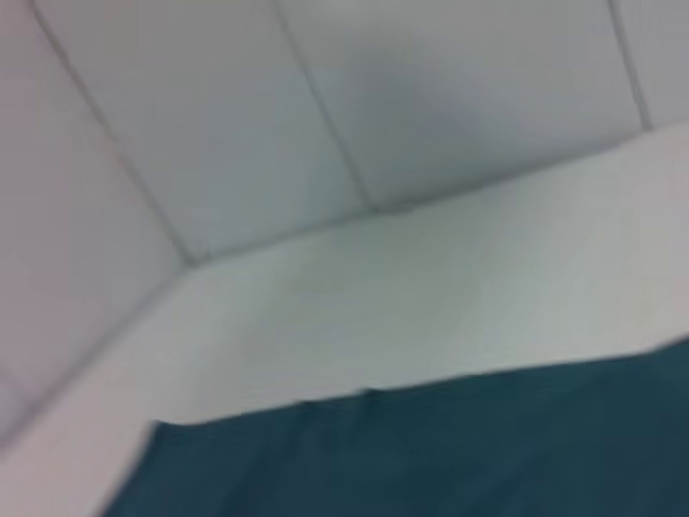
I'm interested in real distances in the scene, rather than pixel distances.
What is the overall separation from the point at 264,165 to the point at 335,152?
0.123 metres

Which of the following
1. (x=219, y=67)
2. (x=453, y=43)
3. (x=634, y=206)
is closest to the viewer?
(x=634, y=206)

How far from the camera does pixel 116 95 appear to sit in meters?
1.022

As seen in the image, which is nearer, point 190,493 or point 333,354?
point 190,493

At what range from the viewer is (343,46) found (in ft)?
2.850

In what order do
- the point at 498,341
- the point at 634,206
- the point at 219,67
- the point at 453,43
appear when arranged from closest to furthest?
the point at 498,341 < the point at 634,206 < the point at 453,43 < the point at 219,67

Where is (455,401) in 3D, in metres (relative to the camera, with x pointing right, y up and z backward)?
(0.082, -0.109, -0.509)

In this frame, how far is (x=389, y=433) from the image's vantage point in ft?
1.675

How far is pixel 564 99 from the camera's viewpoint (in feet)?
2.676

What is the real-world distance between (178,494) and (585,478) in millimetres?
343

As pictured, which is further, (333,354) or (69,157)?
(69,157)

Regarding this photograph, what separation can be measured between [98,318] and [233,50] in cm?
45.1

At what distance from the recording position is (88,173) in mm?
1027

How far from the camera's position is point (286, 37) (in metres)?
0.887

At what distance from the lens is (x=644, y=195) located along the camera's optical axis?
2.211 ft

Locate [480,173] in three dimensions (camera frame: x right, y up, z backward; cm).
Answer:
(17.9, 12.0, -90.2)

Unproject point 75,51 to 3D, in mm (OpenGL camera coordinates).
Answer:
(-418, 319, -1003)

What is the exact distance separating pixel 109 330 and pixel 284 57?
493 millimetres

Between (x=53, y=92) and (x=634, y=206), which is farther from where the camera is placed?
(x=53, y=92)

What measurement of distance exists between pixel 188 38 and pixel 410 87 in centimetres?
32.8

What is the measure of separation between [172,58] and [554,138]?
0.552m

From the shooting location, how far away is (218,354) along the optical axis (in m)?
0.791

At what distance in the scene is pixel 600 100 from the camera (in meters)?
0.803
